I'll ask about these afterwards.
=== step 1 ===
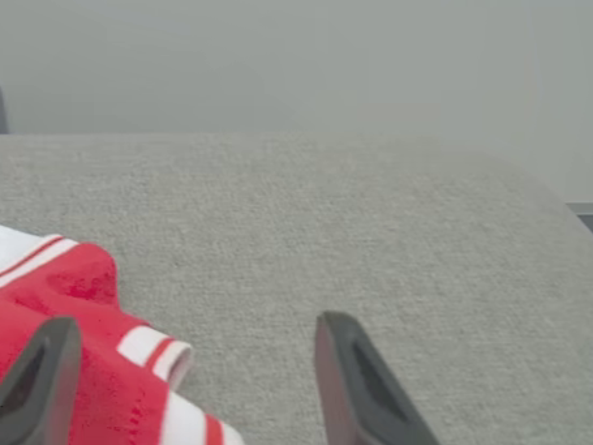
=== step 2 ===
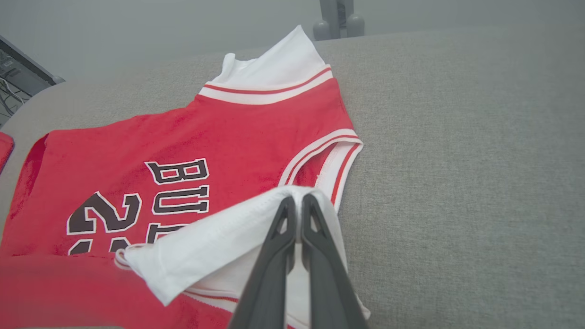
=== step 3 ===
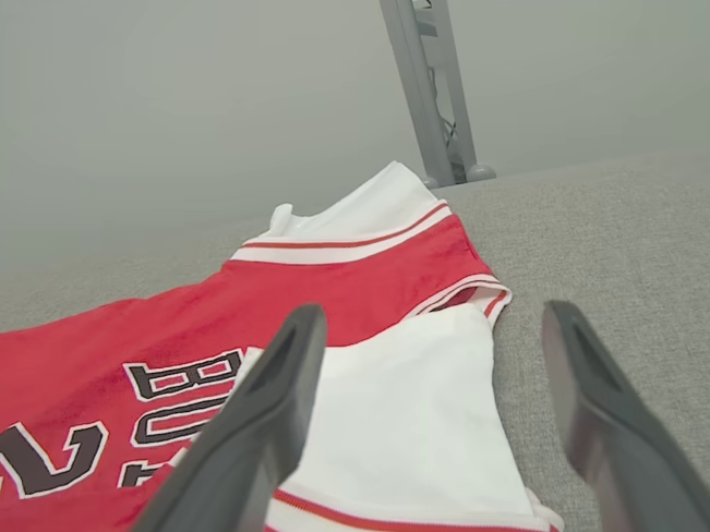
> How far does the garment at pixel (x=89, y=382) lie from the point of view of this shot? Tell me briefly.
It's roughly 0.311 meters from the lens.
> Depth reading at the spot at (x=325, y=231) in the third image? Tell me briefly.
It's roughly 0.355 meters from the lens.
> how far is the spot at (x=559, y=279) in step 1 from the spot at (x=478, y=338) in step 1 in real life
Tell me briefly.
My estimate is 0.057 meters.
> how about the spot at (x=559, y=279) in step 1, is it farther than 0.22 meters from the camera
yep
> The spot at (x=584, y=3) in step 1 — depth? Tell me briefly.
Looks like 0.619 meters.
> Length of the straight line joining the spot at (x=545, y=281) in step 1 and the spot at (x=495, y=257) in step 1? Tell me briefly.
About 0.021 meters, straight-line.
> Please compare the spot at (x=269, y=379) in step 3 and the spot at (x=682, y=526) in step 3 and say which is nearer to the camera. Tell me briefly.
The spot at (x=682, y=526) in step 3 is closer.
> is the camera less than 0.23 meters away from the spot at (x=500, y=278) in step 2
yep
